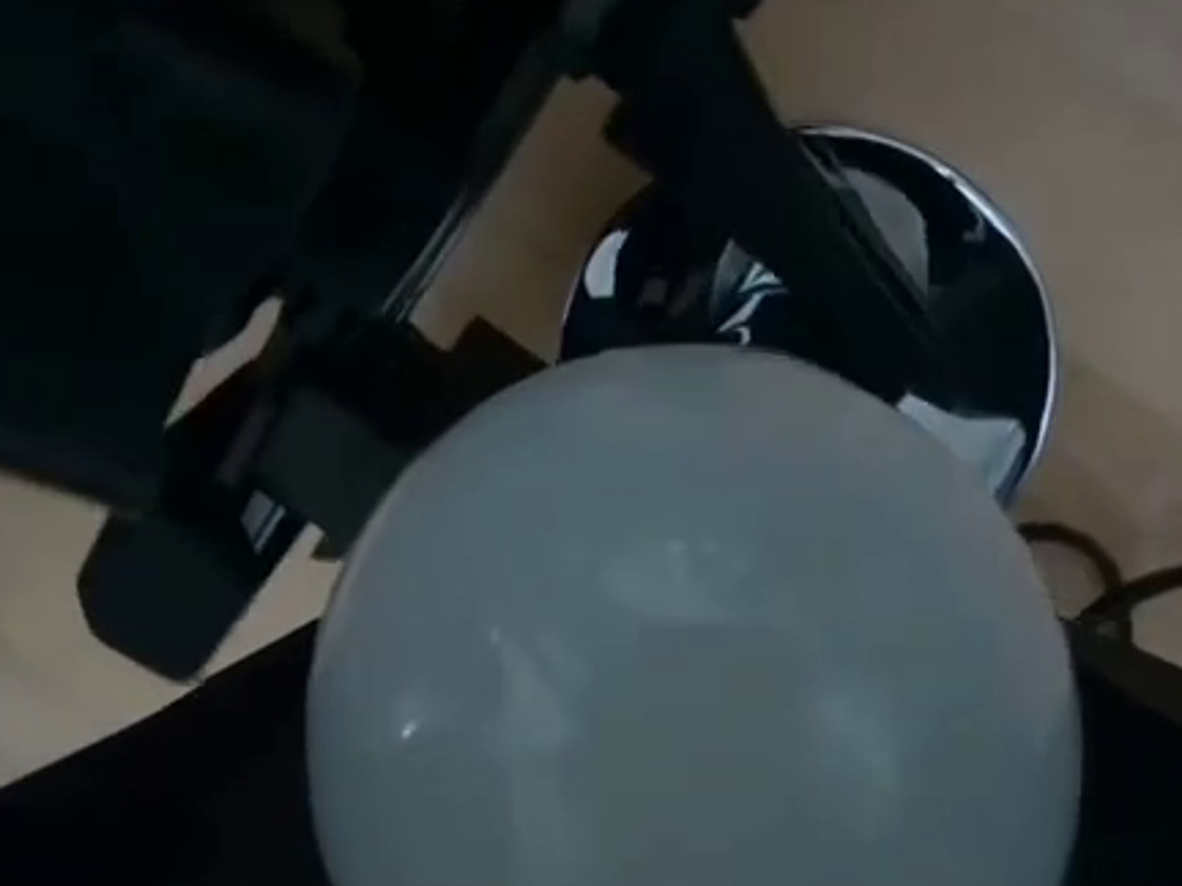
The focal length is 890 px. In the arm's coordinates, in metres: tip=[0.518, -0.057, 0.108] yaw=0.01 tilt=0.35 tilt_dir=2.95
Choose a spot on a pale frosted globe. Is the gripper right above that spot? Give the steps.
Pale frosted globe: pixel (699, 660)
Going straight down, the gripper lands at: (688, 618)
Gap right in the image ≈ 0.011 m
Gap up in the image ≈ 0.018 m (as if seen from straight overhead; perspective puts the point's pixel below the landing spot)
Image right, in the arm's axes = (cos(yaw), sin(yaw)) = (cos(0.01), sin(0.01)) = (1.000, 0.010)
Image up, in the arm's axes = (-sin(yaw), cos(yaw)) = (-0.010, 1.000)
Move = gap right × image right + gap up × image up = 0.011 × (1.000, 0.010) + 0.018 × (-0.010, 1.000) = (0.011, 0.018) m
Goal = tip + move = (0.518, -0.057) + (0.011, 0.018) = (0.529, -0.039) m
Length of the move = √(0.011² + 0.018²) = 0.021 m
Lined up (within 0.02 m)? 0.021 ≥ 0.02, so no
